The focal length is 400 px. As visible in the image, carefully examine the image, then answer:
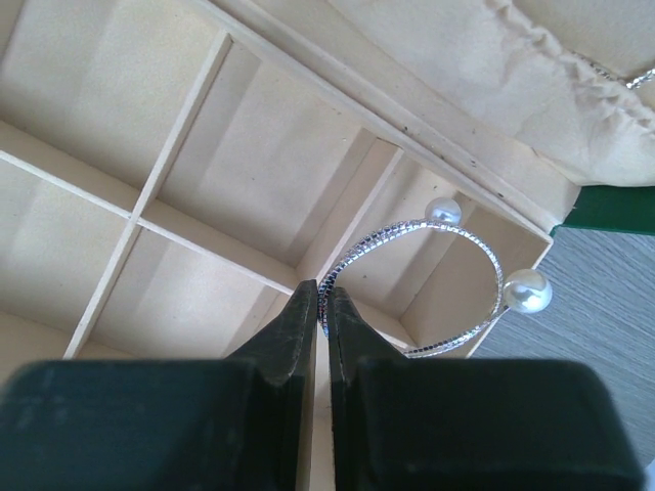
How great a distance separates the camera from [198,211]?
0.622 feet

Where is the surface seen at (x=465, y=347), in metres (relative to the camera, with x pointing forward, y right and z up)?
(0.182, 0.062, -0.047)

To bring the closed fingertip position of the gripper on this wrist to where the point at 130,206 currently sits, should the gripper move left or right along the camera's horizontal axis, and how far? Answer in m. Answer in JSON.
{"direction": "left", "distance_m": 0.077}

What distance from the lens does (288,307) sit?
0.116 m

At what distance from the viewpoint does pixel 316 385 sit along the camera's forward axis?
0.790 feet

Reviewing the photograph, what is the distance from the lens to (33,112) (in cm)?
16.1

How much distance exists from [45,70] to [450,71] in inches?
6.09

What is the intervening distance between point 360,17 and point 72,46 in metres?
0.120

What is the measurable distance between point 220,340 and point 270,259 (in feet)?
0.182

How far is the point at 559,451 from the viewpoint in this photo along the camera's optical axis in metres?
0.030

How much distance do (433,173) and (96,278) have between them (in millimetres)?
174

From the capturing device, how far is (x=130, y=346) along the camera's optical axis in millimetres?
208

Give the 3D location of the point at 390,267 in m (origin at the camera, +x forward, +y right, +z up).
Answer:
(0.222, 0.034, -0.012)

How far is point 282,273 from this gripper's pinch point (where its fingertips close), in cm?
4.8

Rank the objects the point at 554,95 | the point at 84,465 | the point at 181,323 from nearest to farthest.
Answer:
the point at 84,465 → the point at 554,95 → the point at 181,323

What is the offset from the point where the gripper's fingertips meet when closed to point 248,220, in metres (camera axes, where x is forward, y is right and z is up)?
(0.047, -0.037, 0.030)

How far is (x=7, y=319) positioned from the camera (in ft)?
0.609

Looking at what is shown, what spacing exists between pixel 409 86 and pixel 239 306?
0.449 feet

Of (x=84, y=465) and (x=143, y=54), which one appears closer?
(x=84, y=465)

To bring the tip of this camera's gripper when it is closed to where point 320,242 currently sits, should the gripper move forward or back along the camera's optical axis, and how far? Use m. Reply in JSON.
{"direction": "forward", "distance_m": 0.047}

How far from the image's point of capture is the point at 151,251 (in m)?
0.193

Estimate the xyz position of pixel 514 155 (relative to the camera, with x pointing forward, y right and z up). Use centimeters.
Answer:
(15.4, 7.1, 3.4)

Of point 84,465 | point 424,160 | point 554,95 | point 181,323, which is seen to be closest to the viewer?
point 84,465

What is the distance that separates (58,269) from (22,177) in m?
0.044

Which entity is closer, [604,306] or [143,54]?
[143,54]

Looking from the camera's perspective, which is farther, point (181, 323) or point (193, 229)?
point (181, 323)

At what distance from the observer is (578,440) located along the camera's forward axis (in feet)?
0.100
